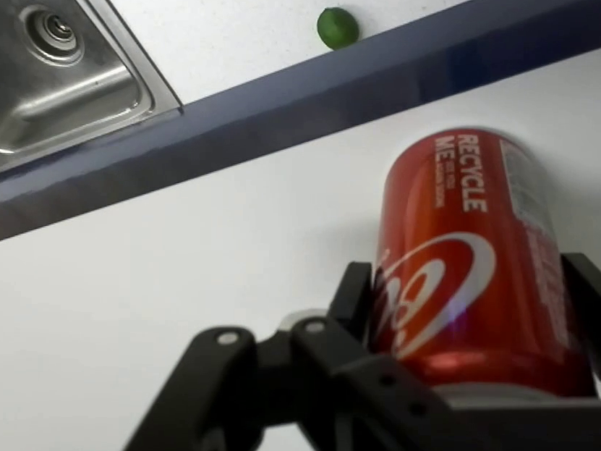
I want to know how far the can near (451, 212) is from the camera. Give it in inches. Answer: 5.7 inches
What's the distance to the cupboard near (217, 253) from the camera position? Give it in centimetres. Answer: 23.2 centimetres
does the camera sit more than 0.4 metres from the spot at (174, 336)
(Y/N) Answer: N
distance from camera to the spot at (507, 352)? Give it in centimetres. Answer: 11.1 centimetres
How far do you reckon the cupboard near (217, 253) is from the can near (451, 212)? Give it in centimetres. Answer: 11.8 centimetres
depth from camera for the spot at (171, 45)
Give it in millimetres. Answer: 881 millimetres
